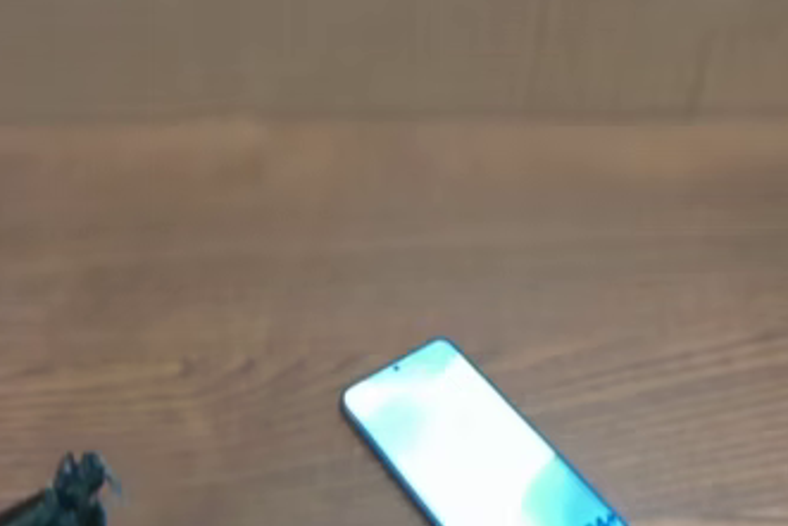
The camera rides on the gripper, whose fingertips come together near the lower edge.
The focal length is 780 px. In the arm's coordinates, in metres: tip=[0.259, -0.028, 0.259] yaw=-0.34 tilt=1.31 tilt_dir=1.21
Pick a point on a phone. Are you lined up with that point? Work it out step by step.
Phone: pixel (527, 524)
Going straight down, the gripper lands: below the picture
Gap right in the picture ≈ 0.045 m
Gap up in the picture ≈ 0.146 m
Picture right, in the arm's axes = (cos(yaw), sin(yaw)) = (cos(-0.34), sin(-0.34)) = (0.943, -0.333)
Picture up, in the arm's axes = (-sin(yaw), cos(yaw)) = (0.333, 0.943)
Move = gap right × picture right + gap up × picture up = 0.045 × (0.943, -0.333) + 0.146 × (0.333, 0.943) = (0.091, 0.123) m
Target = tip + move = (0.259, -0.028) + (0.091, 0.123) = (0.350, 0.095) m
Length of the move = √(0.091² + 0.123²) = 0.153 m
Lined up (within 0.02 m)? 0.153 ≥ 0.02, so no
